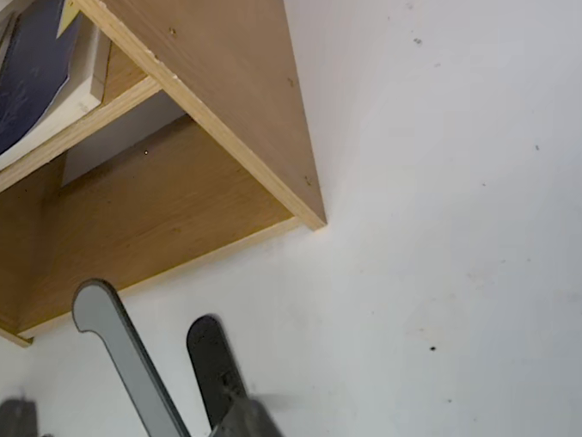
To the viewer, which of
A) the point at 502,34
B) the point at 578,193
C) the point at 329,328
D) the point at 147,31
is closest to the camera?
the point at 147,31

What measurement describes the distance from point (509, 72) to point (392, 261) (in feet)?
0.44

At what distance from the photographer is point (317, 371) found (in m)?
0.38

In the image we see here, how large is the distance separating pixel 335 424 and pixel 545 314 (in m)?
0.12

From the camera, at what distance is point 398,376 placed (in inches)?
14.22

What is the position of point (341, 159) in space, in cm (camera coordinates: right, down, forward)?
(3.2, -4.1, 44.2)

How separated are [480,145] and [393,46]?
0.11 meters

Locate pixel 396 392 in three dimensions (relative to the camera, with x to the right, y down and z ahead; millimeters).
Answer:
(49, 82, 358)

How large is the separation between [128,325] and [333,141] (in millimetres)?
212

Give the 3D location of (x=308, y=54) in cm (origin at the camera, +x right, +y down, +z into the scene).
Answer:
(1.4, -13.2, 51.0)

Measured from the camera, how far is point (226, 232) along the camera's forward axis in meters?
0.44

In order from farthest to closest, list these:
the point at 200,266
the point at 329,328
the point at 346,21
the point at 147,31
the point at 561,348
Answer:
the point at 346,21
the point at 200,266
the point at 329,328
the point at 561,348
the point at 147,31

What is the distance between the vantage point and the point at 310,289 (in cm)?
40.9

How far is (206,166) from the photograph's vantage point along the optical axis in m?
0.48

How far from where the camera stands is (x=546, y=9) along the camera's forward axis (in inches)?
16.34

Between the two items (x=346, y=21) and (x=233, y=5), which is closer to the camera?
(x=233, y=5)

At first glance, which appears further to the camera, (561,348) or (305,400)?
(305,400)

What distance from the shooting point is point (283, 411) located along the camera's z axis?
38.3cm

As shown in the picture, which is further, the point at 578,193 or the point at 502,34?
the point at 502,34

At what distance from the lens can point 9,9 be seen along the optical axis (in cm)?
50.6

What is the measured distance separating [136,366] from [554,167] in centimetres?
24.7

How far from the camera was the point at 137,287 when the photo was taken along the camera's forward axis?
18.52 inches

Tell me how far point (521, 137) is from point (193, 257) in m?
0.22
